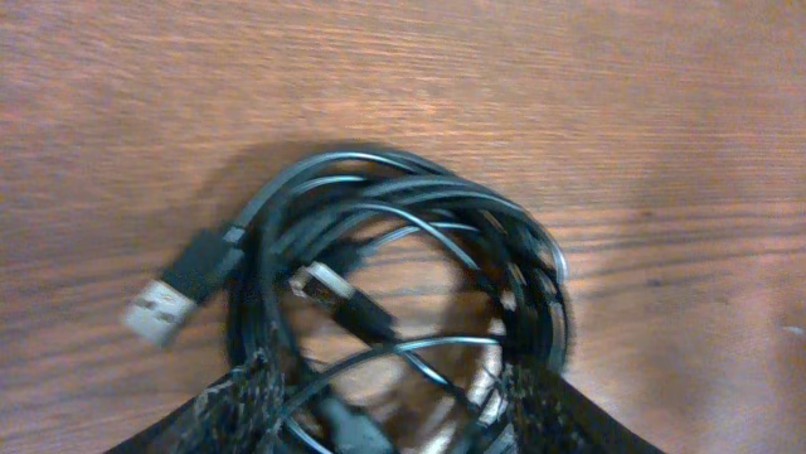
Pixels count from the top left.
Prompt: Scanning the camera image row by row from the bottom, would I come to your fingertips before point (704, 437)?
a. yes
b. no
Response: b

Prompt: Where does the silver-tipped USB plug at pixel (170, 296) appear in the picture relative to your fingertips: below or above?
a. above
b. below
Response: a

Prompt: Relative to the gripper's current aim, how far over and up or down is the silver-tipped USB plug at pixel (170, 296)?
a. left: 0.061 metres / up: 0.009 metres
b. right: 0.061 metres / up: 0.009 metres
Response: a

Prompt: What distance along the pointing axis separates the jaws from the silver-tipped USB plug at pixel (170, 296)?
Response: 0.018 metres

